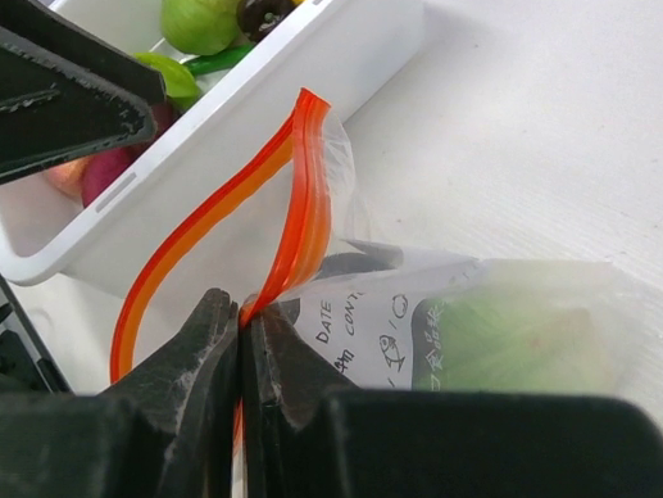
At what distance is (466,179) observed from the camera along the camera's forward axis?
44.9 centimetres

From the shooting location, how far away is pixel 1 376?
0.46 m

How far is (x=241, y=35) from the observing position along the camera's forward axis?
0.58 m

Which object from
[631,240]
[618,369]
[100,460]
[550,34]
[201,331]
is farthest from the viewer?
[550,34]

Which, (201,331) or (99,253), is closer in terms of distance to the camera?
(201,331)

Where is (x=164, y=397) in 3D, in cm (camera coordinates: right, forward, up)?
(-2.4, 7.8, -2.2)

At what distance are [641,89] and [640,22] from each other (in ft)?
0.20

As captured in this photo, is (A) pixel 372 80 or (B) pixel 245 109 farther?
(A) pixel 372 80

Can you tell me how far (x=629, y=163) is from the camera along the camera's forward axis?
0.41 metres

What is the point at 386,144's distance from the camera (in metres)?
0.49

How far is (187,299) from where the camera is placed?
18.97 inches

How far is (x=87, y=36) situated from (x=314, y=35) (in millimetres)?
192

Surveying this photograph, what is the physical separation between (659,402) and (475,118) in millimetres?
239

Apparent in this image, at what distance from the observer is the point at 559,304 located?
37.8cm

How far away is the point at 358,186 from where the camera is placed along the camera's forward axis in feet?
1.58

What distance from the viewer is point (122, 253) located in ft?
1.35

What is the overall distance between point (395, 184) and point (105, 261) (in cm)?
24.2

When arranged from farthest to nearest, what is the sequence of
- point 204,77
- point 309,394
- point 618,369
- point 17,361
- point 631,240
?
point 204,77 > point 17,361 > point 631,240 > point 618,369 > point 309,394

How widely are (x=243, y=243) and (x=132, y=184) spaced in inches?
5.40

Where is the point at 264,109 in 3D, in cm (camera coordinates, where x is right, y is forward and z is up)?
(-5.1, 41.2, 10.5)

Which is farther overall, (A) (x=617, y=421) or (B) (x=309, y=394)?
(B) (x=309, y=394)

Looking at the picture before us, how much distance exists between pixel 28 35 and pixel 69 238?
0.529ft

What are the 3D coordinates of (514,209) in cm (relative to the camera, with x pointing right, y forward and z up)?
(13.1, 42.4, 2.9)
